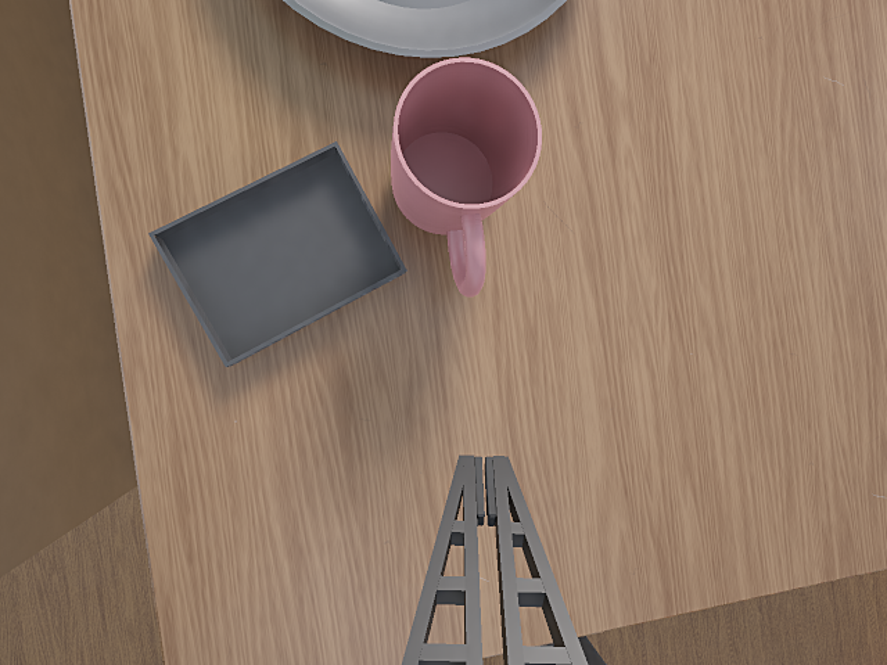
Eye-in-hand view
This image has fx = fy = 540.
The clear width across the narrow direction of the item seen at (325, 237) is 80 mm.
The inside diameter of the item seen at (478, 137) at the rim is 66 mm.
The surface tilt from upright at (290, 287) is 90°.
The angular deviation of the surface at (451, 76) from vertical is 0°.
